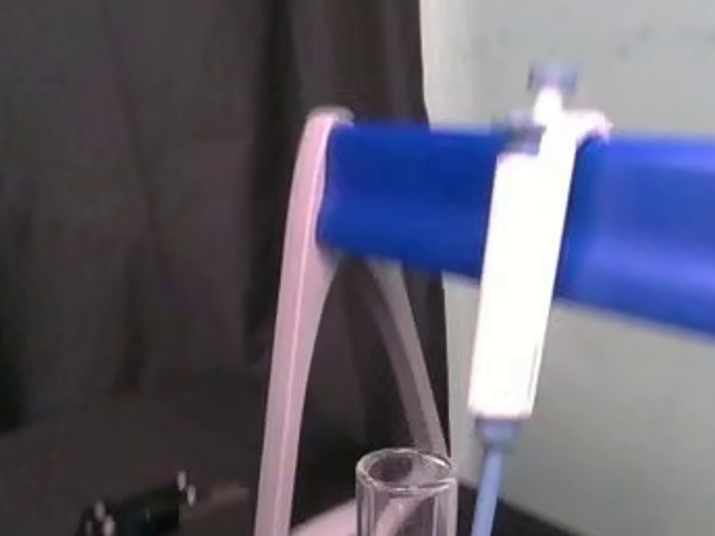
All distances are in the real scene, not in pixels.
1. Distance between the spot at pixel (645, 422) and the spot at pixel (325, 518) please
40.7cm.
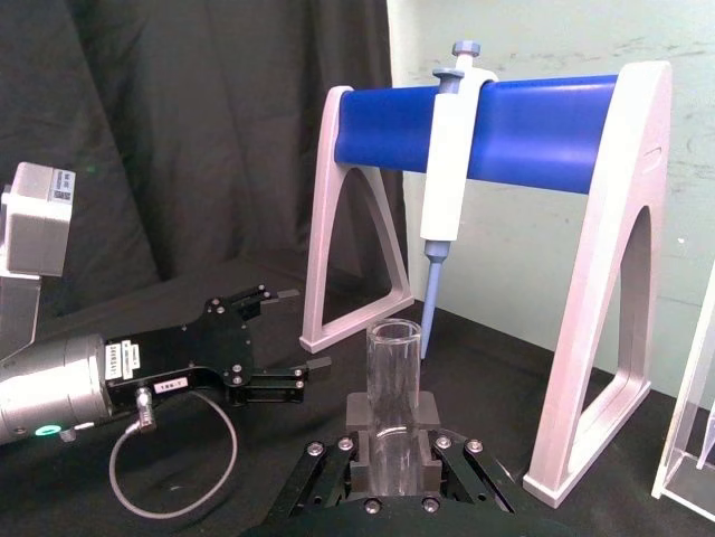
2. Distance between the spot at pixel (572, 426) and the spot at pixel (93, 457) please
38.7cm.
